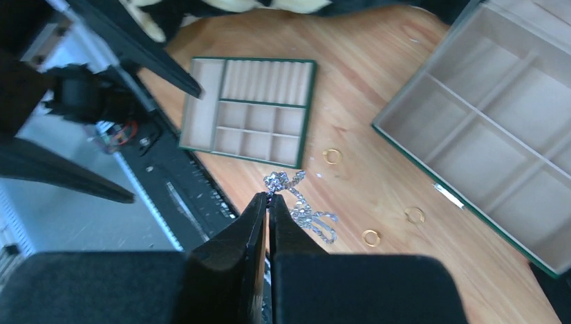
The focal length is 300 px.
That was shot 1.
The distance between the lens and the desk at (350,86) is 0.417 m.
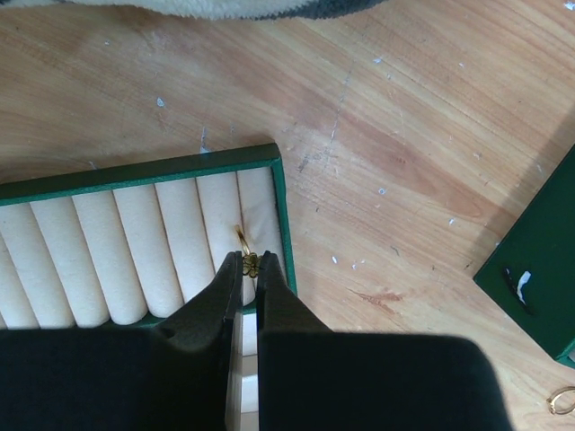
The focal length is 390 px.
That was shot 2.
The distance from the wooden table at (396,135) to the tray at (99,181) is 0.125 m.
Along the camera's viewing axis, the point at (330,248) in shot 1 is 0.422 m out.
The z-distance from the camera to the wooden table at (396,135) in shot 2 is 0.170 m.
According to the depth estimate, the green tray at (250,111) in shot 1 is 0.463 m from the camera.
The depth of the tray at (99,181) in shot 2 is 0.148 m.
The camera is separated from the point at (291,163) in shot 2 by 0.170 m.
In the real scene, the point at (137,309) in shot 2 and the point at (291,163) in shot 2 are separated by 0.094 m, point to point.
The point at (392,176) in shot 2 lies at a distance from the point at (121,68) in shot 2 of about 0.123 m.
